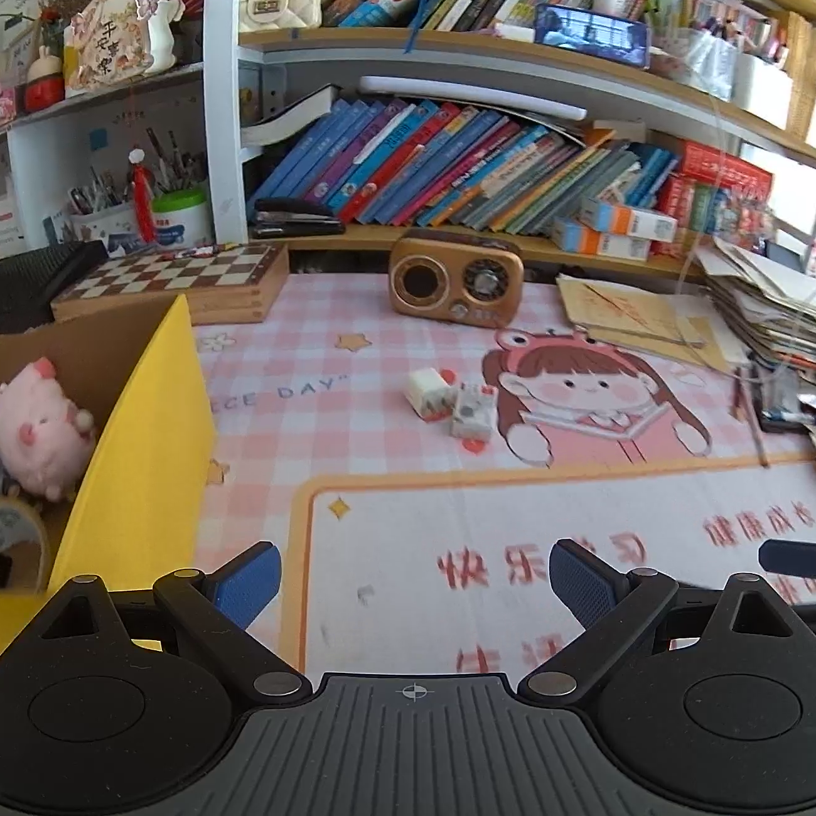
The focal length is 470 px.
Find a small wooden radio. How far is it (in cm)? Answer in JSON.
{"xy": [445, 276], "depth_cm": 45.0}
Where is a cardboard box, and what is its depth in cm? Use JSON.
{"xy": [616, 219], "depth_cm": 56.9}
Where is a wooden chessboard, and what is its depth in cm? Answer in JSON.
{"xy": [235, 284], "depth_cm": 44.3}
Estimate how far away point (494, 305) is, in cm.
46.5
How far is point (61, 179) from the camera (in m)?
0.578
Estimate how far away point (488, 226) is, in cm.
64.4
